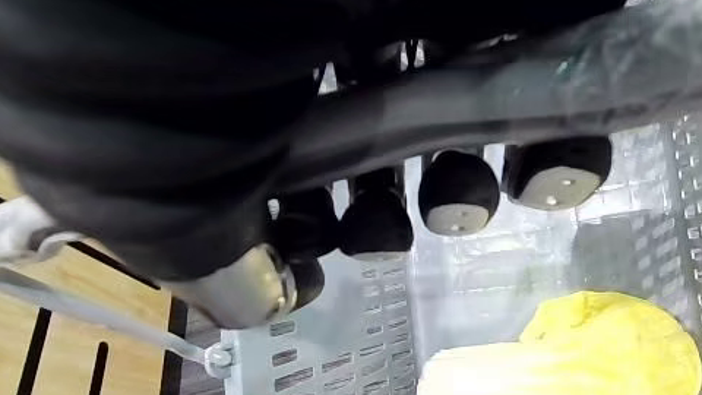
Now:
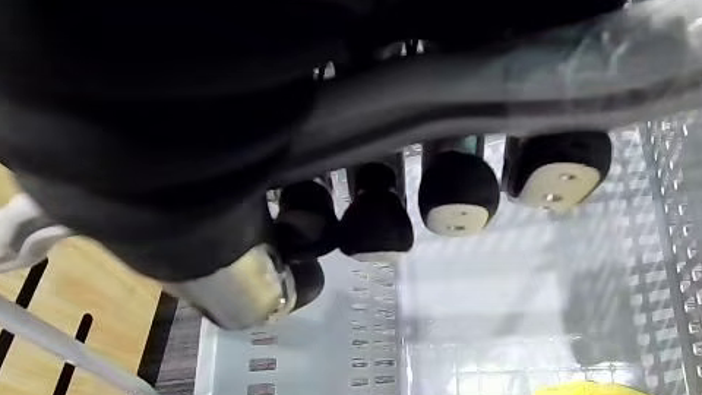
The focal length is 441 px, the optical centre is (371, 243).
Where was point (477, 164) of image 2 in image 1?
on the gripper
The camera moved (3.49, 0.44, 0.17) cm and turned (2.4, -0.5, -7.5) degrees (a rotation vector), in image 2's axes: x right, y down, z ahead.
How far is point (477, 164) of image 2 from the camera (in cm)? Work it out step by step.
In image 1: it moves with the camera, so can't triangulate
Depth ≈ 10.4 cm
